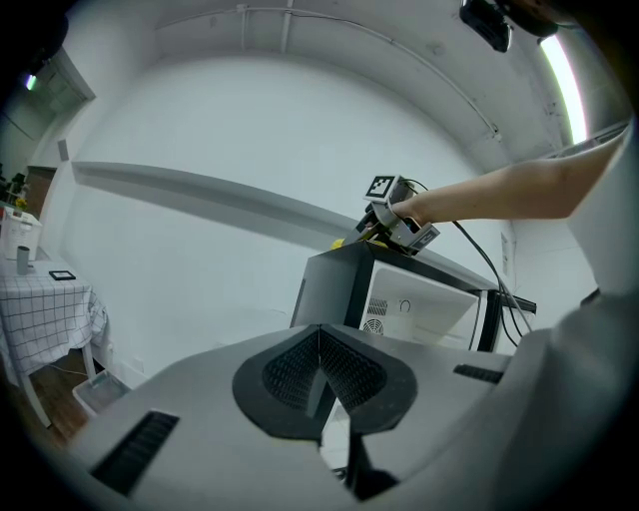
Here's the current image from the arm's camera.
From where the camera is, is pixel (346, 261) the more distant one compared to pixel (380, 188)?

No

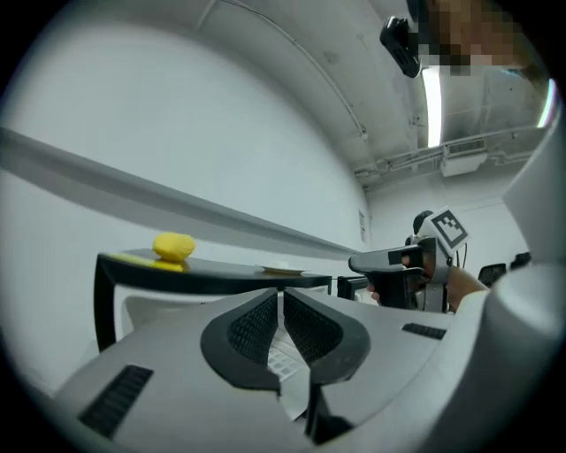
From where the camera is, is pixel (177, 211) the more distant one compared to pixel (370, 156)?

No

